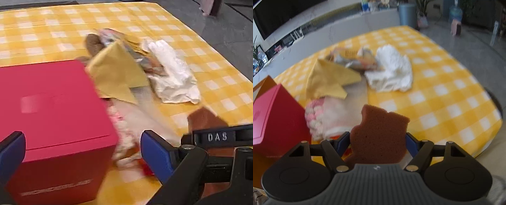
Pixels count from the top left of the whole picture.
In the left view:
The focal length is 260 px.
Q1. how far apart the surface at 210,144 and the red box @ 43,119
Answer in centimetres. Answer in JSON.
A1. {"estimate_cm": 14.8}

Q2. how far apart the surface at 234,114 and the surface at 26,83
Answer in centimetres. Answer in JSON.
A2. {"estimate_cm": 36.5}

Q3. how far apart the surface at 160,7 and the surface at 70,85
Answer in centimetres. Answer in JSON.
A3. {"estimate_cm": 57.9}

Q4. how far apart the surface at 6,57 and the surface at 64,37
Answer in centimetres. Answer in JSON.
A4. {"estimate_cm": 13.0}

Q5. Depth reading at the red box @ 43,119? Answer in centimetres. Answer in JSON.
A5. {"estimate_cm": 20.5}

